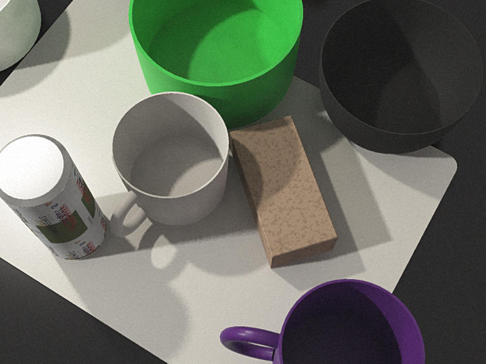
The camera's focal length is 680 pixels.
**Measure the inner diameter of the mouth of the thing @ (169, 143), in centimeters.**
8.8

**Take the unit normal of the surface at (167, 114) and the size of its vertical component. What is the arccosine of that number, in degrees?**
87

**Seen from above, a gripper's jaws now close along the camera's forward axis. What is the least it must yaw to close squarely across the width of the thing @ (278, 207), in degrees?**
73

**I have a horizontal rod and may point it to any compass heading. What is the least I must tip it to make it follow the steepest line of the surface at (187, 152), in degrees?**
0

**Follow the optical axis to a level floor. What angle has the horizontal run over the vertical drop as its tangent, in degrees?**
22

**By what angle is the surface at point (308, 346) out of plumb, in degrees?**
90

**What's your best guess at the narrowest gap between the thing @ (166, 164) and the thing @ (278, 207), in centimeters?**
0.8

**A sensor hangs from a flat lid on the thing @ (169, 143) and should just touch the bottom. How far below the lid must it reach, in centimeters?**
6.8

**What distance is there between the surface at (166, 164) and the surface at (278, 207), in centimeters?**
11.1

